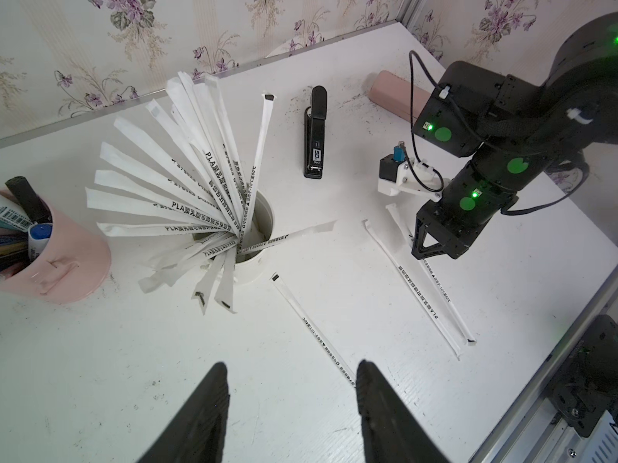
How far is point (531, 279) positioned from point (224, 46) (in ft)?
2.310

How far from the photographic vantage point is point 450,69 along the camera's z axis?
0.249 meters

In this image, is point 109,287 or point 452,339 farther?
point 452,339

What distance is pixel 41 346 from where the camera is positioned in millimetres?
301

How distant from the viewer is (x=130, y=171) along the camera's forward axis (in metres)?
0.209

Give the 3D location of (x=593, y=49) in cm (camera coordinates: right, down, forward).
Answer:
(19.9, -11.9, 18.8)

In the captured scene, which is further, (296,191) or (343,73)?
(343,73)

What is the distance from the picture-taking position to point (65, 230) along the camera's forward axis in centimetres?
26.0

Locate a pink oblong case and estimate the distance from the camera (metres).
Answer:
(394, 93), 0.541 metres

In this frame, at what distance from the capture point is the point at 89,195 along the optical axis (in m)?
0.191

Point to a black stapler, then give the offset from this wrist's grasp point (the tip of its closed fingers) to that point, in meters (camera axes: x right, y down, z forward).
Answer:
(316, 132), offset (0.016, -0.208, 0.347)

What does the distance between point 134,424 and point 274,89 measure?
54.3cm

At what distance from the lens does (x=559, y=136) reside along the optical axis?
0.202 meters

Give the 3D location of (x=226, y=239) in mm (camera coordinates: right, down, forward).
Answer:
(-99, 9, 307)

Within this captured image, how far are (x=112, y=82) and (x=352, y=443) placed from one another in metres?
0.634

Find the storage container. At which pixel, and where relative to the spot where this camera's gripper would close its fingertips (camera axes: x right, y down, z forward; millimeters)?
(269, 224), offset (-45, -57, 217)

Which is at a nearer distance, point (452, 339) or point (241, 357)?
point (241, 357)

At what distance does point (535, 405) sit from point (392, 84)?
22.51 inches

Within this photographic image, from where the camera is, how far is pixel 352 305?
0.396 meters

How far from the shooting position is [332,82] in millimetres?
559

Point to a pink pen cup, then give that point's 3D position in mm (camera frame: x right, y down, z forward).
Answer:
(65,256), at (-253, 24, 261)
